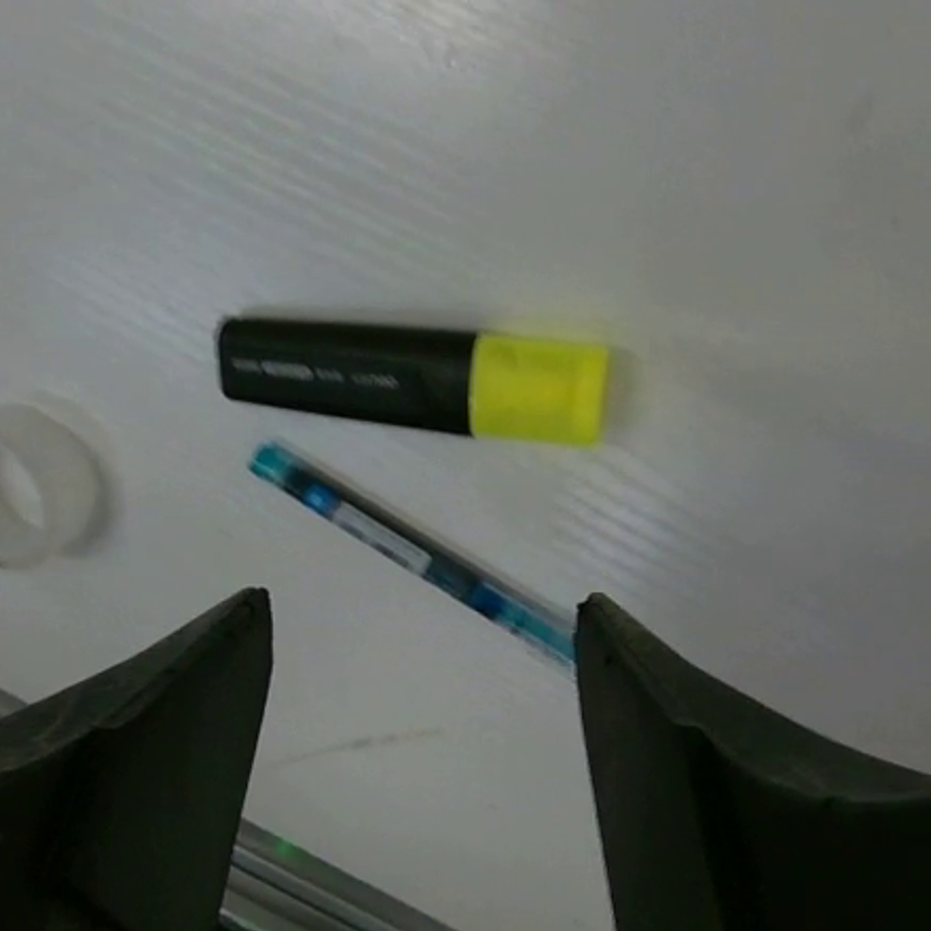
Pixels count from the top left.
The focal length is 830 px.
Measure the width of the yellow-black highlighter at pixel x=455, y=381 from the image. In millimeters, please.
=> The yellow-black highlighter at pixel x=455, y=381: about 25 millimeters.
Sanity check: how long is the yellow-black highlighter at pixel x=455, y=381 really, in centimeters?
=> About 10.4 centimeters.
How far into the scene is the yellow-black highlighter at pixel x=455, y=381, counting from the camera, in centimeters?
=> The camera is 20.6 centimeters from the yellow-black highlighter at pixel x=455, y=381.
